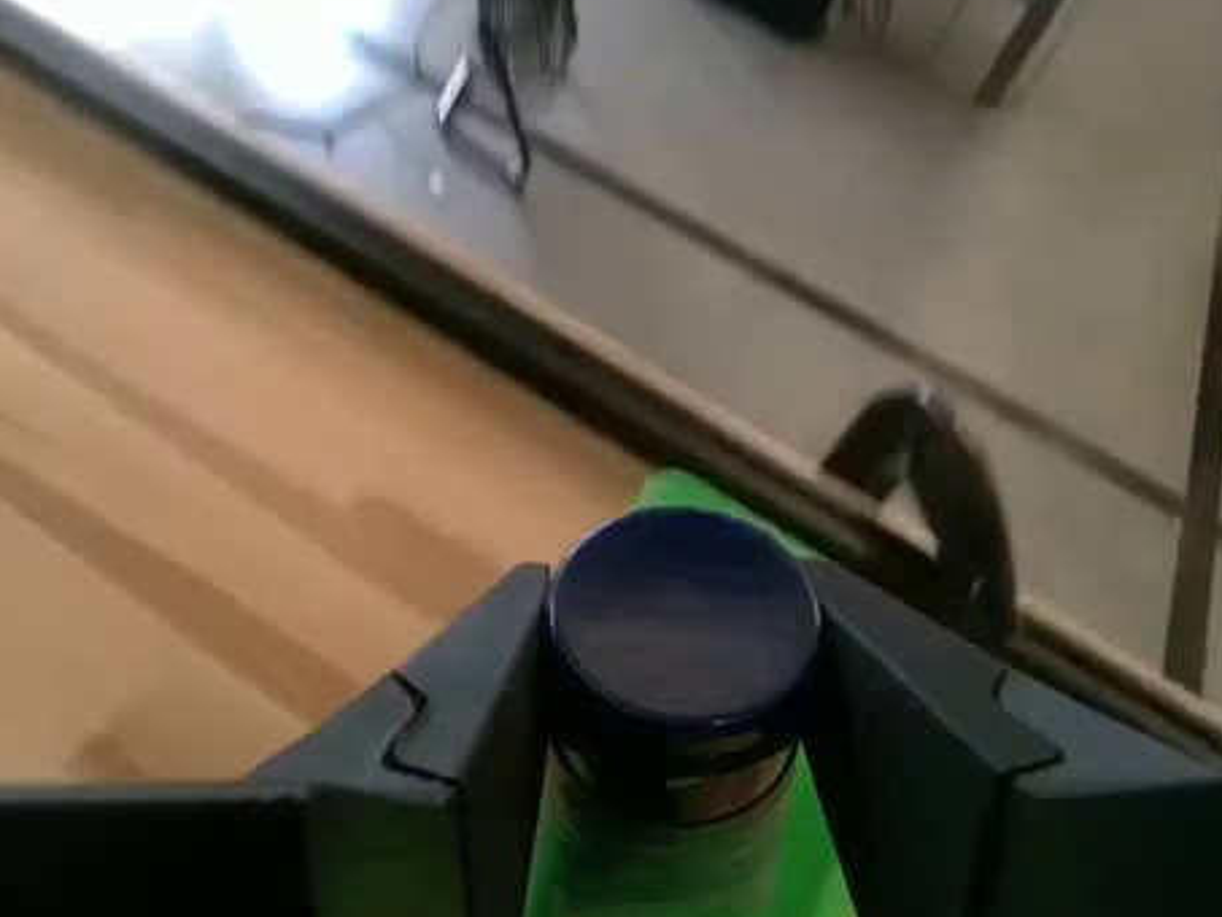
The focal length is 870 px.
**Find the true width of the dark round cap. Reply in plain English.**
My estimate is 2.6 centimeters.

